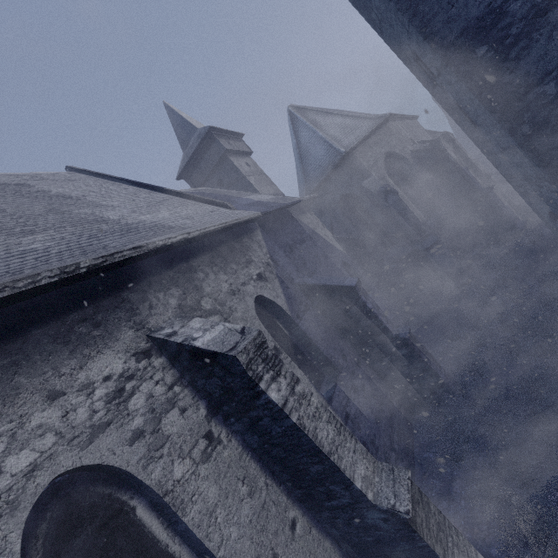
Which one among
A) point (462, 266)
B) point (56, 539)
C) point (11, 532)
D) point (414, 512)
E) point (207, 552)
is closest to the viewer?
point (11, 532)

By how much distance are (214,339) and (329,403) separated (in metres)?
3.28

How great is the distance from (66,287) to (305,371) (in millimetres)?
4864

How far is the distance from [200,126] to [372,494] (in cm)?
2180

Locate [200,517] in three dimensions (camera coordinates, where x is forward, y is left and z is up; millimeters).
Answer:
(3246, 918, -2774)

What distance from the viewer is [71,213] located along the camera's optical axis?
6.04 meters

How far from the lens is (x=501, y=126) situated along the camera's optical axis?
5926 millimetres

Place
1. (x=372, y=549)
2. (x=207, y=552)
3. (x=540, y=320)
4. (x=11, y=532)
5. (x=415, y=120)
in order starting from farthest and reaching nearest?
(x=415, y=120), (x=540, y=320), (x=372, y=549), (x=207, y=552), (x=11, y=532)

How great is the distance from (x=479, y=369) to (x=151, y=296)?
8.02m

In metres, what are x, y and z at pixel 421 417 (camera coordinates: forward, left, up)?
(6.98, -3.57, -3.46)

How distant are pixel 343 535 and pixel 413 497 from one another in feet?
3.89

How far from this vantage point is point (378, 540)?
376 cm

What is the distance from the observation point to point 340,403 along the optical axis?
6.08 m

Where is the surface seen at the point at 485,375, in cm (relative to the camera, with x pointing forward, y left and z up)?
(719, -531, -248)

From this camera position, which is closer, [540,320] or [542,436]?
[542,436]

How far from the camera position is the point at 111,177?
31.9 ft

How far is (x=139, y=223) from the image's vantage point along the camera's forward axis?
600 cm

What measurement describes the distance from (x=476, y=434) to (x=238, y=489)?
501 cm

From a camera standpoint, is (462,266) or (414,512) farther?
(462,266)

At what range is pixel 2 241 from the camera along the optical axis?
4309mm

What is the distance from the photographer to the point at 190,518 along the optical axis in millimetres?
3182

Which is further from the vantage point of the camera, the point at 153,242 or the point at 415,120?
the point at 415,120

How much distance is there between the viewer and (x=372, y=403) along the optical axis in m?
6.88
